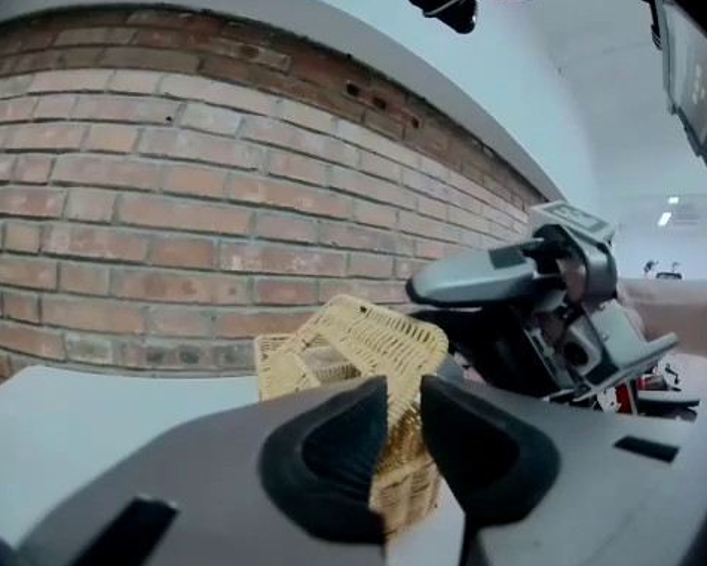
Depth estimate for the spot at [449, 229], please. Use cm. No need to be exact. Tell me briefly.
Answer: From where the picture was taken, the spot at [449, 229] is about 58cm away.
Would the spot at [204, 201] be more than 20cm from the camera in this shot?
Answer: yes
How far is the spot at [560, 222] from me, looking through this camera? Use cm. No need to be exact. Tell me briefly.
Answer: In camera coordinates, the spot at [560, 222] has a depth of 11cm.
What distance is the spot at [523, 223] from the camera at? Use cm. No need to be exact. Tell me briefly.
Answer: The camera is separated from the spot at [523, 223] by 79cm.
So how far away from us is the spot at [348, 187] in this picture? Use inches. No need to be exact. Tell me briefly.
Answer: From where the picture was taken, the spot at [348, 187] is about 17in away.
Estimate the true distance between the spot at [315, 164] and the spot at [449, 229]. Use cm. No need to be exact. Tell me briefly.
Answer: The distance from the spot at [315, 164] to the spot at [449, 229] is 39cm.
